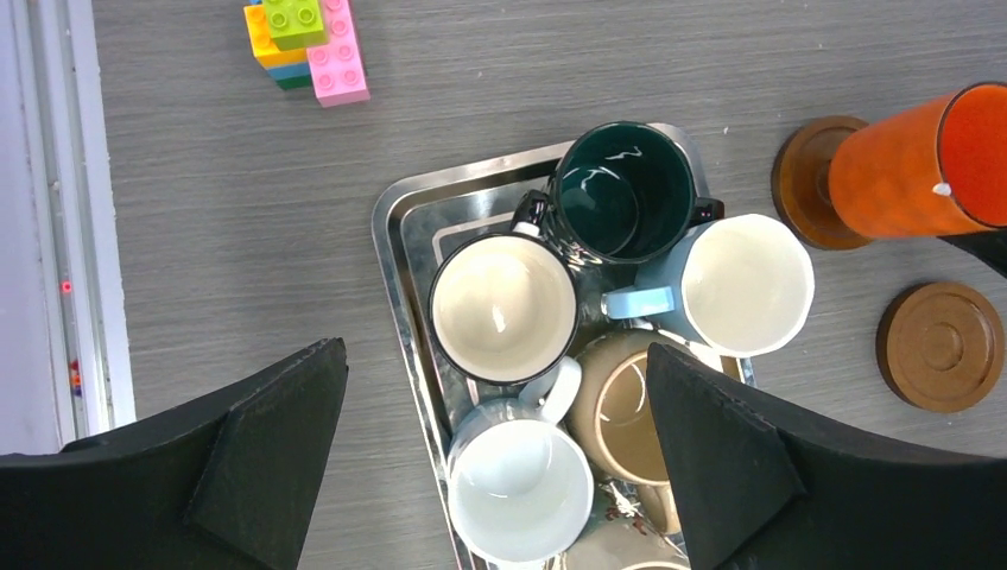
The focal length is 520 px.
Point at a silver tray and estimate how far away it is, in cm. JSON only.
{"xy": [445, 207], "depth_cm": 38.8}
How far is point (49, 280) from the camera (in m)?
0.38
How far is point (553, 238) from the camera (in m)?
0.35
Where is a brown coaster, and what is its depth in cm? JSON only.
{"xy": [938, 329], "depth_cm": 42.7}
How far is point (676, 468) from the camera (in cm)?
12.4
